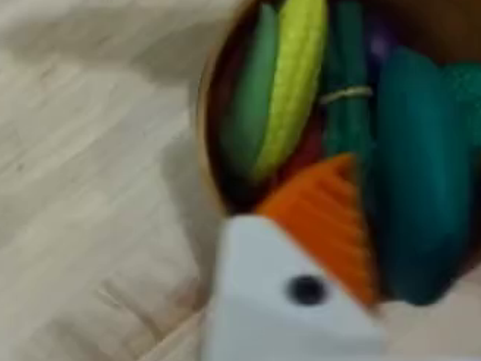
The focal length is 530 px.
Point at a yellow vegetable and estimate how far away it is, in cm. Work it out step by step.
Position in the image: (304, 13)
Edges: (274, 76), (317, 84)
Size in pixels = sqrt((317 - 274)**2 + (84 - 76)**2) = 44 px
True size ~ 1.7 cm
Depth = focal length * true size / size in pixels = 530 * 1.7 / 44 = 20.5 cm
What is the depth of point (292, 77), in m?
0.197
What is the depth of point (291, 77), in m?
0.197
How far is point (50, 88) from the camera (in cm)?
26.7
